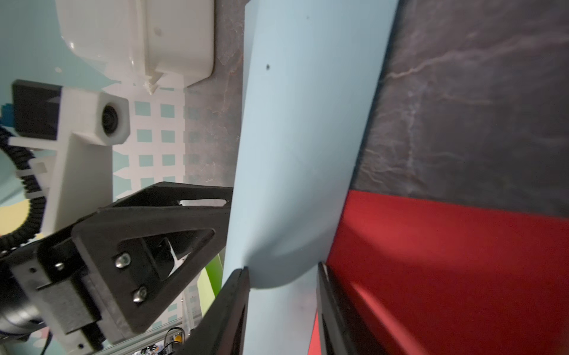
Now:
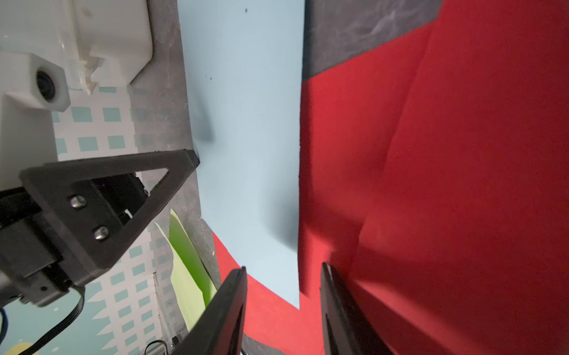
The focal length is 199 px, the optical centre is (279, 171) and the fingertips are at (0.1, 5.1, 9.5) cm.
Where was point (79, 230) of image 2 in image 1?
[119, 293]
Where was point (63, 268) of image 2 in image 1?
[101, 327]
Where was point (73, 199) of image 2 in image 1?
[118, 258]
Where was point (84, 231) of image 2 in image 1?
[123, 293]
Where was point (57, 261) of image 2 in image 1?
[96, 320]
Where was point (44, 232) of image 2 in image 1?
[88, 291]
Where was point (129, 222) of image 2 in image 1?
[168, 283]
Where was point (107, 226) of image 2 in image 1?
[147, 286]
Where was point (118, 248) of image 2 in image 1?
[154, 312]
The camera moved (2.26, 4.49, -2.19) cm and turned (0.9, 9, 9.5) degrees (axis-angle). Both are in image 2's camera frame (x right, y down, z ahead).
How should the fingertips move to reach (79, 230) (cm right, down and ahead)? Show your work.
Same point in image 1: (119, 293)
Lens distortion: small
With the camera's turn undone = (119, 293) rotated by (-0.9, -9, -9.5) degrees = (85, 348)
Disparity in y = 348 − 230 = 118 px
Pixels from centre = 348 − 171 = 177 px
Depth = (focal length × move down − pixels from centre × move ahead) ÷ disparity = (199 × 4.49 − 177 × (-2.19)) ÷ 118 = (893.51 − (-387.63)) ÷ 118 = 1281.14 ÷ 118 = 10.9 cm
Right of the camera ≈ -11.0 cm
Down from the camera ≈ 3.0 cm
Offset = (right, down, depth) − fingertips = (-11.0, 3.0, 10.9) − (0.1, 5.1, 9.5) = (-11.1, -2.1, 1.4) cm
Is that point where the fingertips would close? no
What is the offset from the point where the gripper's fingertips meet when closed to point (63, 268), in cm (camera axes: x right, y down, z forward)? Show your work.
Same point in image 1: (101, 327)
Lens distortion: small
With the camera's turn undone = (101, 327) rotated by (-0.9, -9, -9.5) degrees = (68, 394)
Disparity in y = 394 − 268 = 126 px
Pixels from centre = 394 − 171 = 223 px
Depth = (focal length × move down − pixels from centre × move ahead) ÷ disparity = (199 × 4.49 − 223 × (-2.19)) ÷ 126 = (893.51 − (-488.37)) ÷ 126 = 1381.88 ÷ 126 = 11.0 cm
Right of the camera ≈ -12.0 cm
Down from the camera ≈ 5.0 cm
Offset = (right, down, depth) − fingertips = (-12.0, 5.0, 11.0) − (0.1, 5.1, 9.5) = (-12.1, -0.1, 1.5) cm
Is that point where the fingertips would close? no
